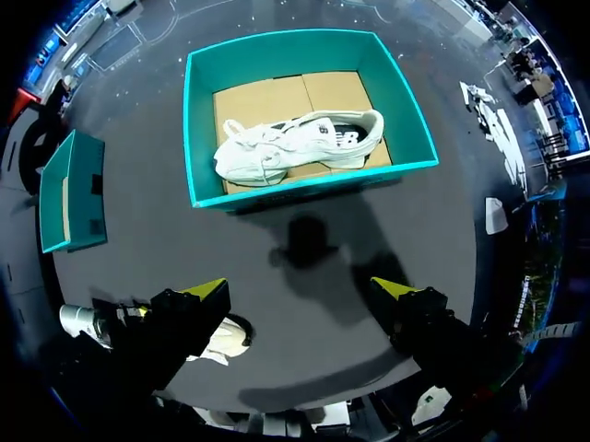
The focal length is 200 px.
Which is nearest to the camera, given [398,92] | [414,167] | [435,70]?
[414,167]

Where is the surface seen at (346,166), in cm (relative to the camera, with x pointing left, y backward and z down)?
(-8.9, -36.0, -8.8)

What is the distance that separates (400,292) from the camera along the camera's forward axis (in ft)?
0.283

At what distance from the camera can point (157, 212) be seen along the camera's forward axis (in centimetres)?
35.4

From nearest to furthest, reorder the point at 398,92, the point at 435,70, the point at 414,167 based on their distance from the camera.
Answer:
the point at 414,167 → the point at 398,92 → the point at 435,70

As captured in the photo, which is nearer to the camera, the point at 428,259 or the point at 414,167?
the point at 414,167

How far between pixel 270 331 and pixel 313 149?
363mm

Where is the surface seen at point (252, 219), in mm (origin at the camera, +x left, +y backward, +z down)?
(90, -366, 14)

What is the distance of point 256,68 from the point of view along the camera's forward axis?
0.326m

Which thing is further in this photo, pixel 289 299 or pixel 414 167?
pixel 289 299

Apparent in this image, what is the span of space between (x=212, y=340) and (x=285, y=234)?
0.844ft

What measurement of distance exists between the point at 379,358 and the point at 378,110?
60.6 centimetres

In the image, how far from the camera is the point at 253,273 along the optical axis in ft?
1.188

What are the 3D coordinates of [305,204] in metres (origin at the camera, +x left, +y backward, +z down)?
(-0.012, -0.372, -0.014)

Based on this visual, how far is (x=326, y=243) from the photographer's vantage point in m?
0.372

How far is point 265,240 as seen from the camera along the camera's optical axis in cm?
36.6

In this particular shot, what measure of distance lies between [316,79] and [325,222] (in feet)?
1.069

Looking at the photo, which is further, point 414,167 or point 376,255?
point 376,255

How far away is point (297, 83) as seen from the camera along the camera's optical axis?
37.4 cm

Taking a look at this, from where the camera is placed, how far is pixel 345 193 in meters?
0.378

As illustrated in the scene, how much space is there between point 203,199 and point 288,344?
1.138 ft

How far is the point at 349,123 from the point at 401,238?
0.858ft

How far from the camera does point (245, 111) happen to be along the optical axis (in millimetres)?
364
